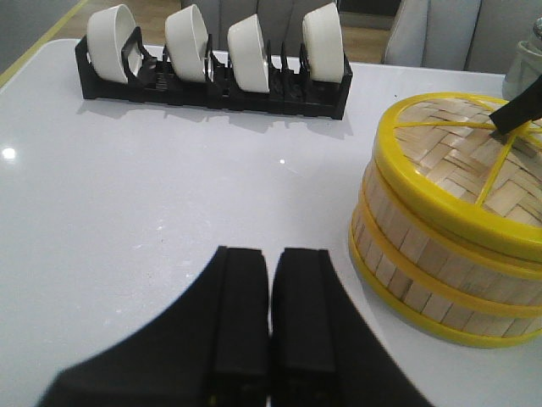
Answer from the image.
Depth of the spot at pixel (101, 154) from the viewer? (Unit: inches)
around 21.0 inches
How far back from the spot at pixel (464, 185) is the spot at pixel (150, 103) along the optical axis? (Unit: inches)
around 12.7 inches
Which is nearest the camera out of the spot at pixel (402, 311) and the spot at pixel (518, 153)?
the spot at pixel (518, 153)
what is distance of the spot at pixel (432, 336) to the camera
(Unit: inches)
around 15.1 inches
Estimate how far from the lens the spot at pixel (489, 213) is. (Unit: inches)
around 11.8 inches
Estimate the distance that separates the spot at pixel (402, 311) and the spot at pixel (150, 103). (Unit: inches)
around 18.4 inches
